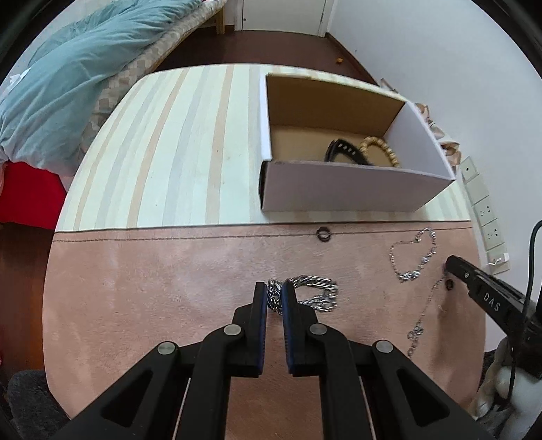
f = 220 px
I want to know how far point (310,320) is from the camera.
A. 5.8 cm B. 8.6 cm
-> B
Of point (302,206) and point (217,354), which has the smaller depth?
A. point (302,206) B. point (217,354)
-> B
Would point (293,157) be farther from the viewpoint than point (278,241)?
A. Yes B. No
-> A
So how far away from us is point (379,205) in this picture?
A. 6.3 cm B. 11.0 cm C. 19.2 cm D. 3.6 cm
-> C
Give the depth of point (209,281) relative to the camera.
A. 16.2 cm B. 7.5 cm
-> A
